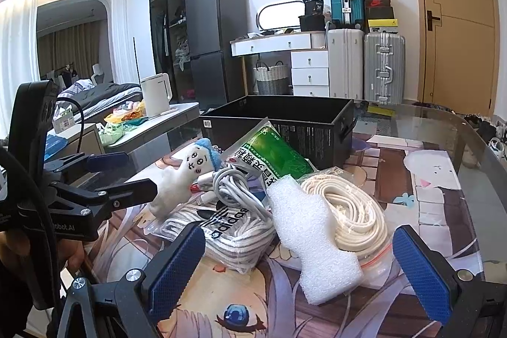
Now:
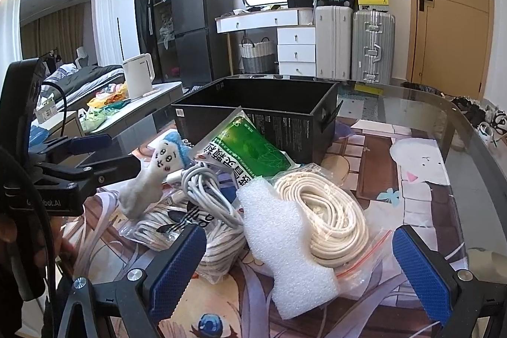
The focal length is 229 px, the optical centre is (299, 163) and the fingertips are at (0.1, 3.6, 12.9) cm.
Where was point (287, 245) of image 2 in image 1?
[313, 233]
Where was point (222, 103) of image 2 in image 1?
[249, 115]
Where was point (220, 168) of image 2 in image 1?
[249, 171]
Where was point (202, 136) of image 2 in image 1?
[232, 143]
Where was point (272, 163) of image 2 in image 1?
[296, 168]
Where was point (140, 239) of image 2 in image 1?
[167, 236]
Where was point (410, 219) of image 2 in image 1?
[424, 219]
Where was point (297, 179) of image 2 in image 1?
[321, 180]
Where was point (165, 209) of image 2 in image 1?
[194, 209]
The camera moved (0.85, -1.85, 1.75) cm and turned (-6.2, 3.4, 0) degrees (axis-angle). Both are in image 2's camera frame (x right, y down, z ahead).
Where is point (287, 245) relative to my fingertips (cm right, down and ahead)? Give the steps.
In image 1: (313, 233)
Lens distortion: small
Corrected for the turn = (313, 233) rotated by (6.2, -3.4, 0) degrees = (299, 207)
Parallax in y = 207 - 245 = -38 px
Pixels from centre = 207 - 163 = 44 px
Depth = (focal length * move down - pixels from centre * move ahead) / parallax = (229 * (-1.85) - 44 * 1.75) / (-38) = (-423.65 - 77) / (-38) = -500.65 / (-38) = 13.2 cm
Right of the camera ≈ -0.8 cm
Down from the camera ≈ 4.9 cm
From the fingertips = (right, down, depth) - fingertips = (-0.8, 4.9, 13.2) - (0.1, 3.6, 12.9) = (-0.9, 1.3, 0.3) cm
Between the fingers? maybe
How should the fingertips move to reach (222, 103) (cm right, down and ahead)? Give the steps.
In image 1: (249, 115)
Lens distortion: too large to triangulate
Depth ≈ 33.1 cm
Right of the camera ≈ -11.9 cm
Down from the camera ≈ -9.3 cm
From the fingertips = (right, down, depth) - fingertips = (-11.9, -9.3, 33.1) - (0.1, 3.6, 12.9) = (-12.0, -12.9, 20.2) cm
Between the fingers? no
